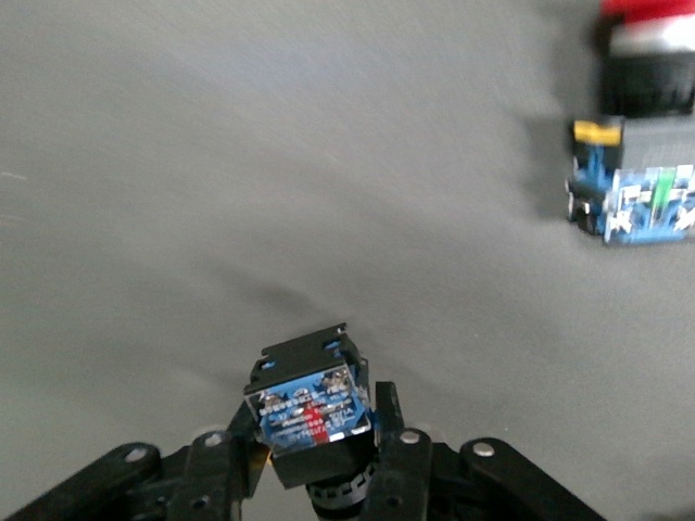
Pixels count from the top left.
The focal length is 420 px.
* **distance from camera to the spot at (548, 292):** 17.4 cm
* **the spot at (538, 414) z distance from camera:** 19.5 cm
* **farther from camera (the spot at (606, 178) vs the spot at (559, 228)):** the spot at (559, 228)
* **depth at the spot at (186, 249):** 17.0 cm
* **the spot at (457, 306) camera range:** 17.7 cm
